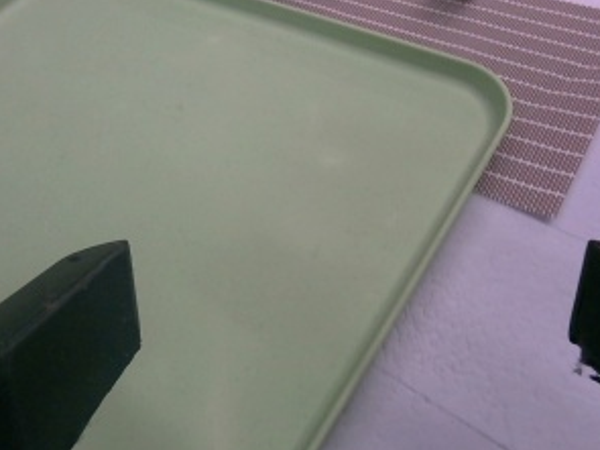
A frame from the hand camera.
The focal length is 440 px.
between pixel (x=49, y=17) and the striped mat at (x=542, y=78) which is further from camera
pixel (x=49, y=17)

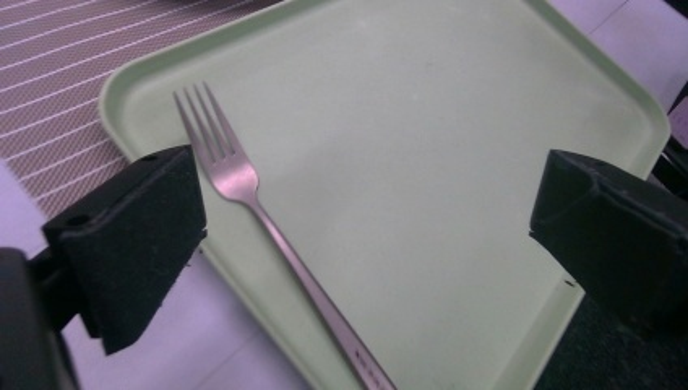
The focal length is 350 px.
between the tray at (x=453, y=122) and the fork at (x=268, y=220) which is further from camera
the tray

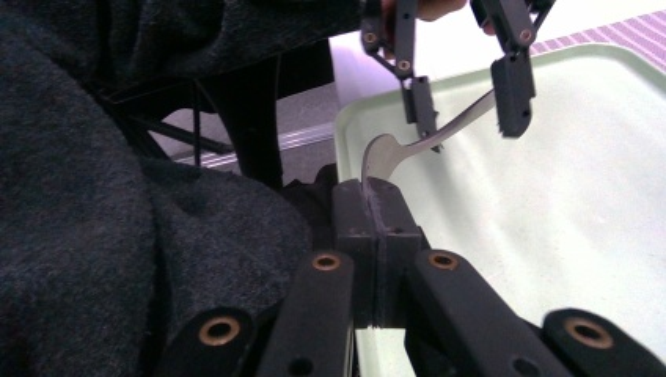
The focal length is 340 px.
between pixel (x=541, y=208) and pixel (x=333, y=357) which is further from camera
pixel (x=541, y=208)

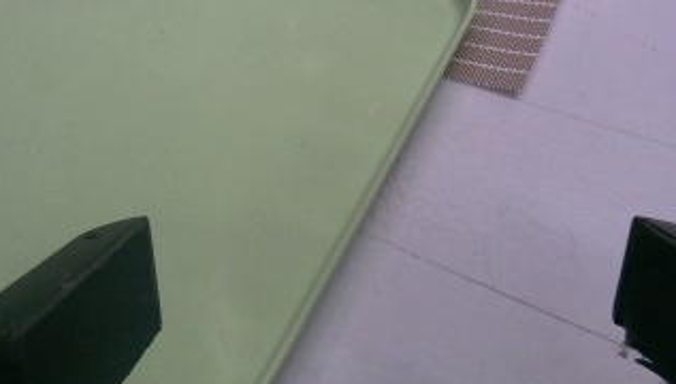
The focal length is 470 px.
between pixel (x=235, y=190) and pixel (x=489, y=22) which is further from camera
pixel (x=489, y=22)

